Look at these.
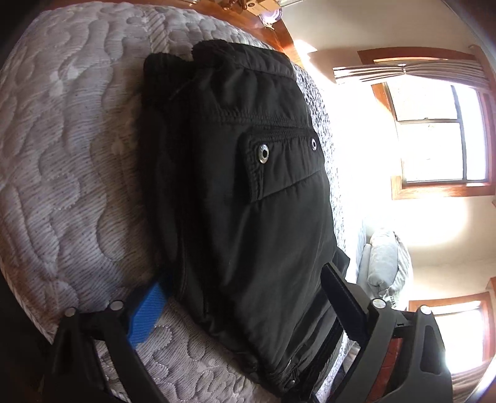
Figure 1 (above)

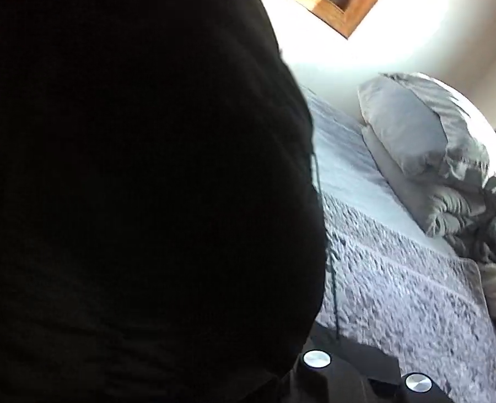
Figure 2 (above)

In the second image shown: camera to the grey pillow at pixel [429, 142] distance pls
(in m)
1.074 meters

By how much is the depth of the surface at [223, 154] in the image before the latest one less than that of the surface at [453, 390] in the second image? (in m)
0.407 meters

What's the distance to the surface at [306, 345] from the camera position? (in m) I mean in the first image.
0.207 meters

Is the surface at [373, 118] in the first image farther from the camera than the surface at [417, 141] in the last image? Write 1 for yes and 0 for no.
1

